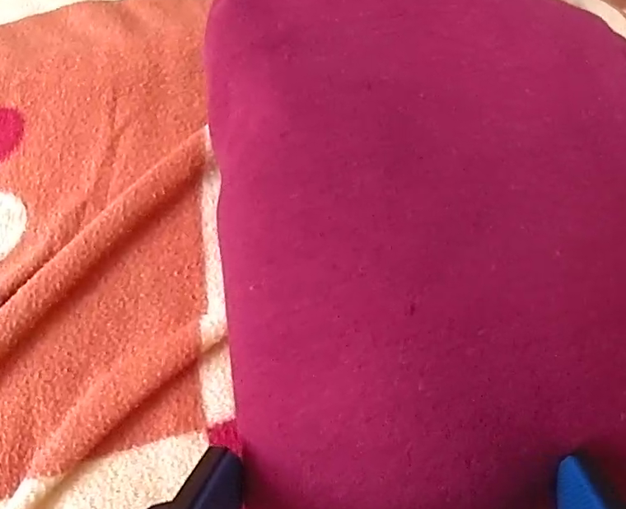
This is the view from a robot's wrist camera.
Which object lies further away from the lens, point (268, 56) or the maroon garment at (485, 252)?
point (268, 56)
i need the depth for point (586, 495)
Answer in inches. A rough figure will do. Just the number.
3
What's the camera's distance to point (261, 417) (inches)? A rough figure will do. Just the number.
5
